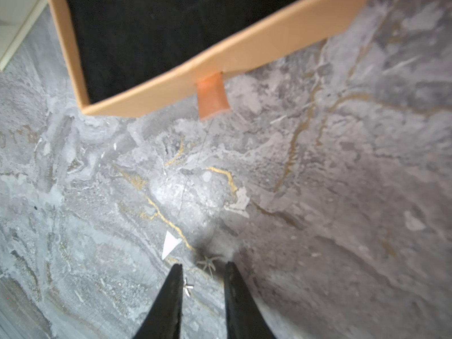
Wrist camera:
How far do the fingertips need to slide left or right to match up with the white triangular fleck located at [171, 242]? (Unit: centimetres) Left 2.0 cm
How far back from the lens is the white triangular fleck located at [171, 242]? (Unit: centimetres) 11.0 cm
